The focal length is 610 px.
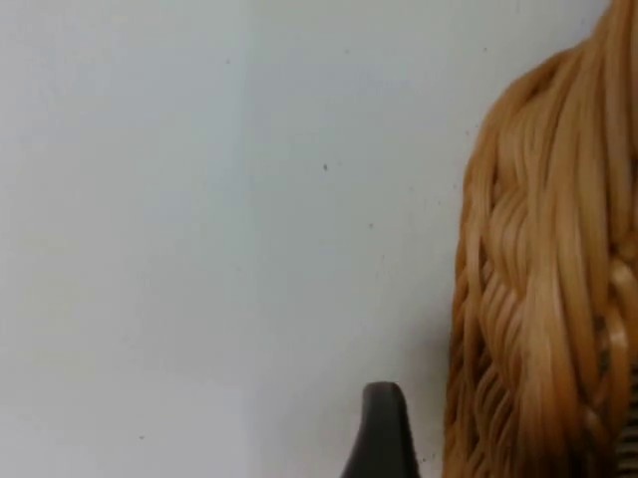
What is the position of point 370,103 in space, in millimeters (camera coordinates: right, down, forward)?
(11, -33, 136)

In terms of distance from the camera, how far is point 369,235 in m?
0.14

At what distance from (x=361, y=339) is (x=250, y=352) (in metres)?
0.03

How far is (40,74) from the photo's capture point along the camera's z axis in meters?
0.11

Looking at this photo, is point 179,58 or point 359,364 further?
point 359,364

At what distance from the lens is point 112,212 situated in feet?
0.41

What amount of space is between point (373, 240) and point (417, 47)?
44 mm

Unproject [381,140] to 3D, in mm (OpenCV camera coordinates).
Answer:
(13, -25, 138)

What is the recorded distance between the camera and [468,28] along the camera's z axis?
139 mm

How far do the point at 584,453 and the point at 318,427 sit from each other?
0.07 m

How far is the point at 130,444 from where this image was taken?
136 mm

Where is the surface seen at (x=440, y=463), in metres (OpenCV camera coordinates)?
(0.031, 0.056, 0.162)

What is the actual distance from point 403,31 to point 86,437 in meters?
0.11

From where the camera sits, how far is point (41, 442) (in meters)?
0.13

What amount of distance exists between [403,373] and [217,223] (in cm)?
6.0

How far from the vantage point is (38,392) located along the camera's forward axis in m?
0.13

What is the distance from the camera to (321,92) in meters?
0.13

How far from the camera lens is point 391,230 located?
0.470 feet
